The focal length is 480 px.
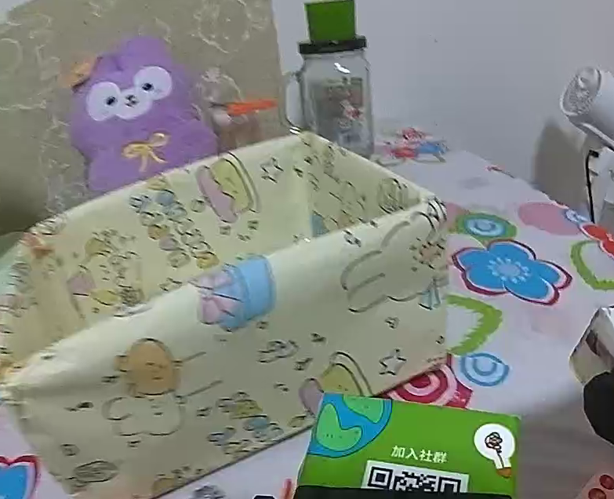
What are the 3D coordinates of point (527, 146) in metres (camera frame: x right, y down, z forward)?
(0.378, -0.204, 0.791)

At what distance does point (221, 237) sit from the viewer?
0.318m

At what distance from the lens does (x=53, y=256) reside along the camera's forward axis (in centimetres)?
27.4

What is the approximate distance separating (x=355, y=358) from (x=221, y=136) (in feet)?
1.321

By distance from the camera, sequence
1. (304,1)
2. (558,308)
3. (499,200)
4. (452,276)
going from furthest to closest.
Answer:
(304,1)
(499,200)
(452,276)
(558,308)

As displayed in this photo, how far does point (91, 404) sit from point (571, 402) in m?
0.224

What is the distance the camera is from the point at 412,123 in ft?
2.309

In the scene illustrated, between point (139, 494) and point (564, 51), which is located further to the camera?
point (564, 51)

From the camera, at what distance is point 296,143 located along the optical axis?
12.56 inches

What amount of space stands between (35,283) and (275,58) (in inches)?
18.07

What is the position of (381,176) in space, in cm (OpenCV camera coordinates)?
(3.6, -3.7, 23.8)

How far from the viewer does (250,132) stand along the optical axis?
0.551 m

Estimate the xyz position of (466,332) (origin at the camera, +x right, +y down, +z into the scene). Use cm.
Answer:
(9.4, 4.7, 26.9)

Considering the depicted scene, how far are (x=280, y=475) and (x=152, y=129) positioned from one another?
1.242 feet

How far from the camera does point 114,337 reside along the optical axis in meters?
0.154

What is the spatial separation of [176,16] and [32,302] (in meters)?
0.443

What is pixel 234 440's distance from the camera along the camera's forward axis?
198mm

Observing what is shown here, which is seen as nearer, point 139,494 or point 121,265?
point 139,494

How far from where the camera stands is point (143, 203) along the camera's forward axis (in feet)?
0.955

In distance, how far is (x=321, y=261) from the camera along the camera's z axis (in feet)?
0.586

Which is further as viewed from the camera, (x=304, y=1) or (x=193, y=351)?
(x=304, y=1)

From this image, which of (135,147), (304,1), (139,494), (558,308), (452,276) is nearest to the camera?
(139,494)

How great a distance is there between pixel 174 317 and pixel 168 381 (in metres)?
0.026
